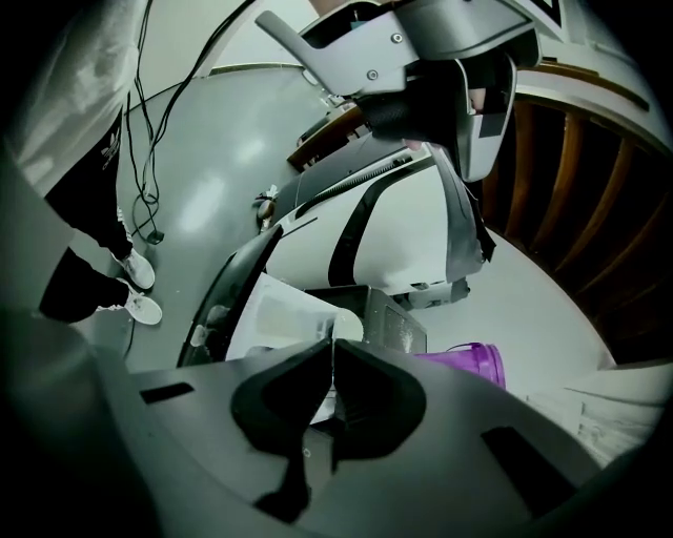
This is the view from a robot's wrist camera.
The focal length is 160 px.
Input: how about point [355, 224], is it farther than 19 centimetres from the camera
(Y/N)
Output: Y
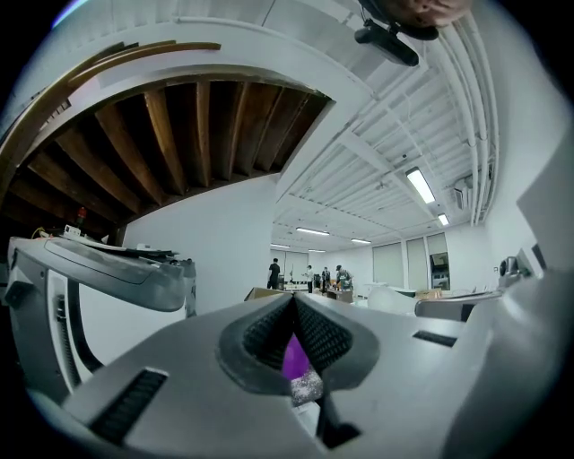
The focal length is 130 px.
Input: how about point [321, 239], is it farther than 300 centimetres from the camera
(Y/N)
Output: Y
